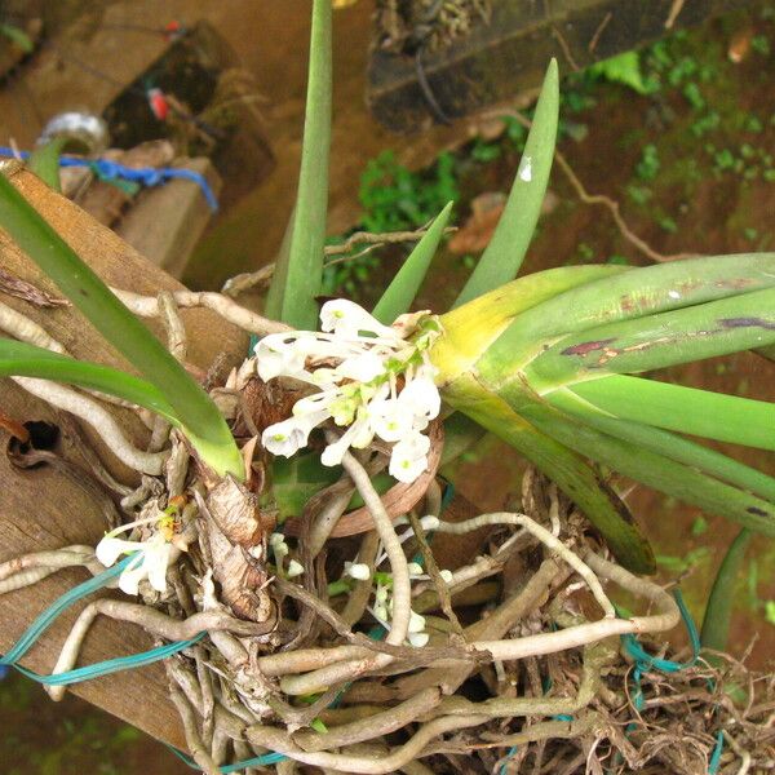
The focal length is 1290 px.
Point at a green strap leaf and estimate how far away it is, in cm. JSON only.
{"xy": [522, 196], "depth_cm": 44.9}
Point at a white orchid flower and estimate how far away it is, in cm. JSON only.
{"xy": [357, 385], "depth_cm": 39.5}
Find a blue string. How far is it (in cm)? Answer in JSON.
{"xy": [659, 661], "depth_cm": 45.7}
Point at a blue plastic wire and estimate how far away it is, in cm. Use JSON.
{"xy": [111, 664], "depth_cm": 40.9}
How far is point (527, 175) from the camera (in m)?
0.450
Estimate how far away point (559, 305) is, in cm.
40.7
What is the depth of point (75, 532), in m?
0.424
